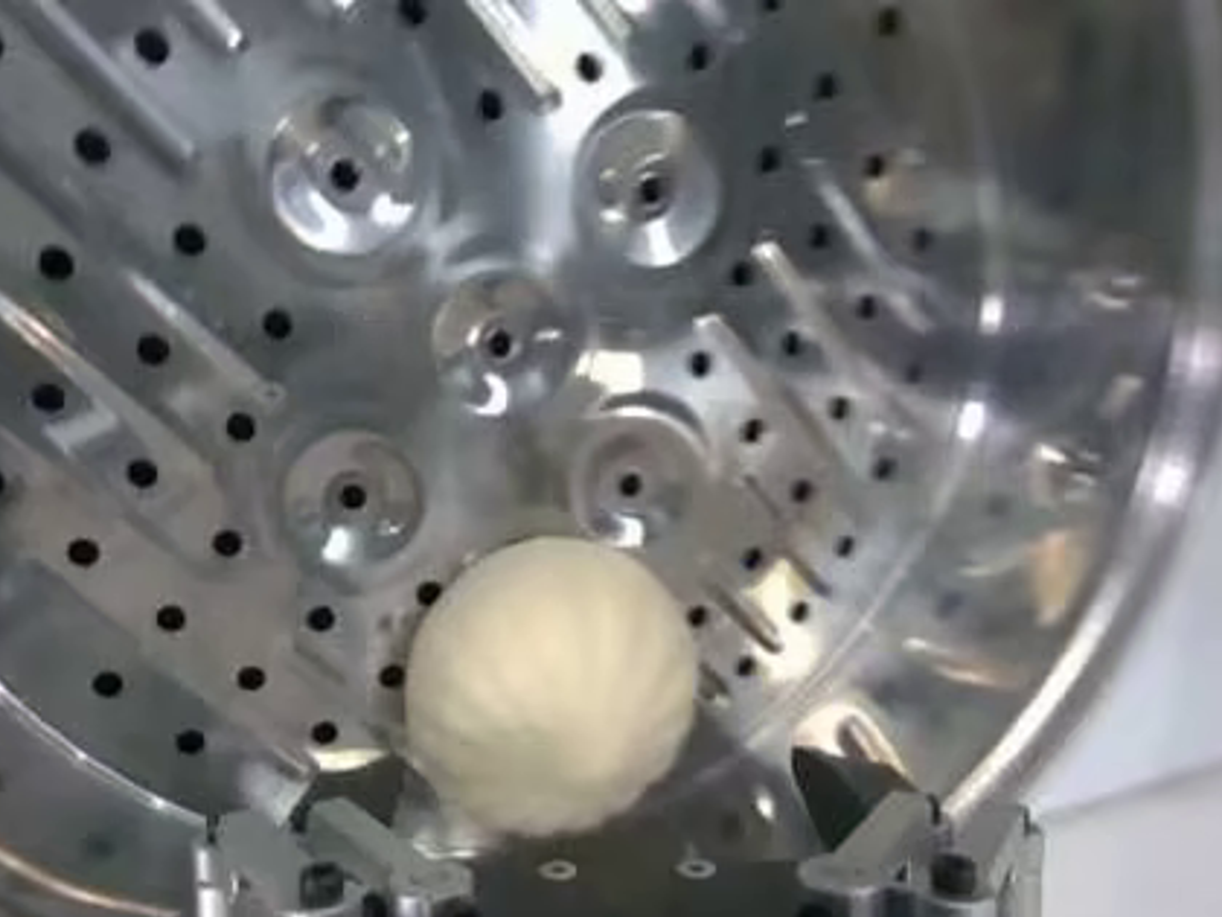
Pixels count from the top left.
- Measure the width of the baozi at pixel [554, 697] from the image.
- About 7.7 cm.
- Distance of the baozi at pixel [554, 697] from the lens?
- About 22.1 cm.
